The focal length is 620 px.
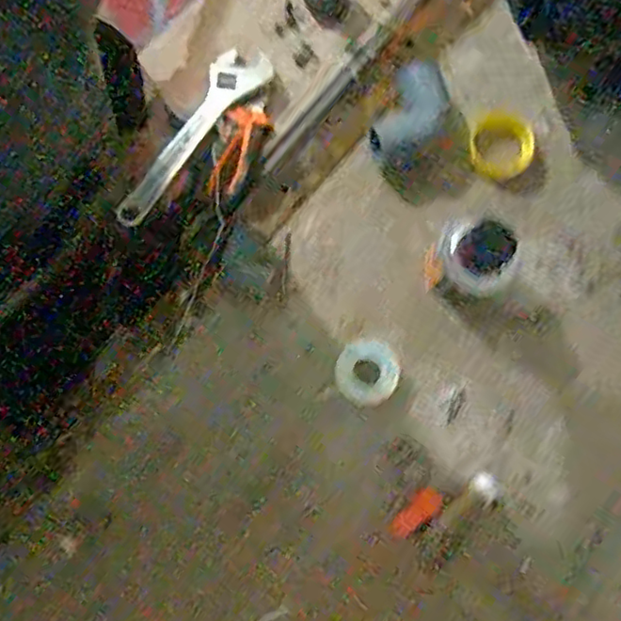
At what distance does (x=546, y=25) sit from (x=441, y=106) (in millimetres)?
110

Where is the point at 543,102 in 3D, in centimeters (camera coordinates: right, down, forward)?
(24.7, -22.2, 67.9)

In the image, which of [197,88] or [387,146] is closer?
[387,146]

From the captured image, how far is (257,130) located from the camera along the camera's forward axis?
25.61 inches

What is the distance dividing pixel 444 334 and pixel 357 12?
1.235ft

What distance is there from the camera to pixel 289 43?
69.2 centimetres

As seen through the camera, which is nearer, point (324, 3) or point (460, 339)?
point (460, 339)

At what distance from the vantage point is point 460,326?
0.562m

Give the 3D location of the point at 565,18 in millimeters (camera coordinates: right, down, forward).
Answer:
(222, -254, 557)

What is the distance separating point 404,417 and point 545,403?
121mm

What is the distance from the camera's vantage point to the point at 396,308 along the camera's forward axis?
573mm

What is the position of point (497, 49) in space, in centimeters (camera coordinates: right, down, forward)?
(20.1, -28.3, 68.7)

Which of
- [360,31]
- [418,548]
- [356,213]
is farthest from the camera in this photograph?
[360,31]

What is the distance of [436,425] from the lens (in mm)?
547

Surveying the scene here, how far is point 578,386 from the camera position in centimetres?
55.9

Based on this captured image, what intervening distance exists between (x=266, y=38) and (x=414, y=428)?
45.2 cm

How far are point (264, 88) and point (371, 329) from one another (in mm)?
299

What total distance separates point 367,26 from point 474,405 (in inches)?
16.64

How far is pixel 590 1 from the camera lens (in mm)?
530

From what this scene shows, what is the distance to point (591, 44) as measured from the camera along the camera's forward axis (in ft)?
1.838

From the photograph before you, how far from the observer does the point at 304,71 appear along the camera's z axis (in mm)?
686

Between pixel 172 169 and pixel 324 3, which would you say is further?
pixel 324 3

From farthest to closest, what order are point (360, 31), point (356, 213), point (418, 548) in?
point (360, 31)
point (356, 213)
point (418, 548)
